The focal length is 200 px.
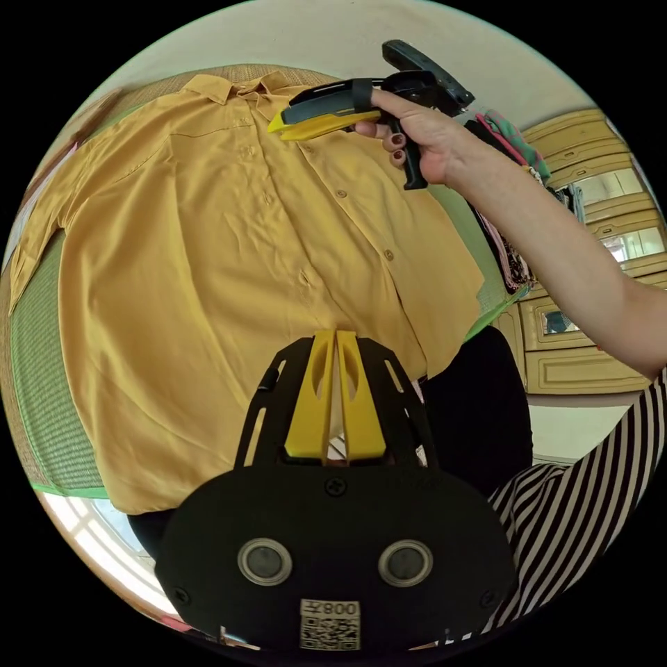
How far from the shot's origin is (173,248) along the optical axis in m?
0.15

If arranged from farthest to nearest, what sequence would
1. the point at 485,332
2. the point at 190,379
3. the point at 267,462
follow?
the point at 485,332
the point at 190,379
the point at 267,462

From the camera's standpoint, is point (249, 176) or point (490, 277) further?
point (490, 277)

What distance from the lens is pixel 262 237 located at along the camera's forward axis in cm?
18.8

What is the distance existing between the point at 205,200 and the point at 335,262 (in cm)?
17.9

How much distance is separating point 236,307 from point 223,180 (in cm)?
17.3

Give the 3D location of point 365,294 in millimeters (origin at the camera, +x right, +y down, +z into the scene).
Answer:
(37, -58, 239)

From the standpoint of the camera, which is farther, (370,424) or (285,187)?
(285,187)

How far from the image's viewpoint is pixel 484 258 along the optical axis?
0.44 m

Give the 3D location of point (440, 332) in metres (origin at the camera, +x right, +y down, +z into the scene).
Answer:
(0.167, -0.013, 0.287)

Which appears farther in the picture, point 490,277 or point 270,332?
point 490,277

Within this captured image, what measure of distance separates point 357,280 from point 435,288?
14.7 cm

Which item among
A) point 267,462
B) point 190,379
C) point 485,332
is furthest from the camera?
point 485,332

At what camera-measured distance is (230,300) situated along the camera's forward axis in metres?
0.17

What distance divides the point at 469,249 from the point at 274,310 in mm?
493

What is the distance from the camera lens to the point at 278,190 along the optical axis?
7.54 inches

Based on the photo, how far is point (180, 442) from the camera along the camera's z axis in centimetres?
14.0

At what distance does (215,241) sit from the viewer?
0.557ft

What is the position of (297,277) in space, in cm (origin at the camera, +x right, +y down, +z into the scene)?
(-4.1, -6.8, 20.3)

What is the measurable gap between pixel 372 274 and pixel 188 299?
0.705 feet

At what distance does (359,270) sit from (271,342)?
13.8 cm

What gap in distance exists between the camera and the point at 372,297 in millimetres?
244

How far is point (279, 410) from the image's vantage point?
0.07m
